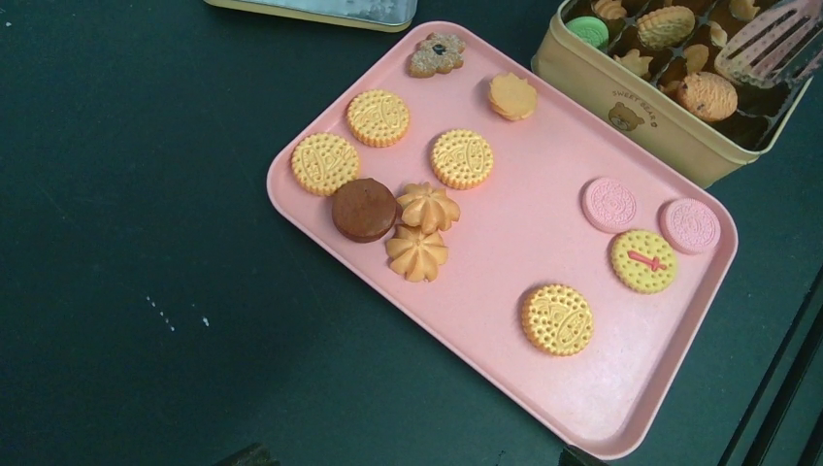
Operator: If the camera pans right, does the cookie tin located at x=693, y=145 leave the frame later or earlier than whatever is at the centre right now? Return JSON.
Robot: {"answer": "later"}
Operator: If you wanted to hide one of these under the other, which would go on top, the yellow cookie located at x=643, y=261 or the pink tray located at x=524, y=242? Return JSON.
Robot: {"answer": "the pink tray"}
Operator: Suppose the robot's fingers can barely span the pink tray located at x=524, y=242. Would they span the yellow cookie? Return JSON.
Robot: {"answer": "yes"}
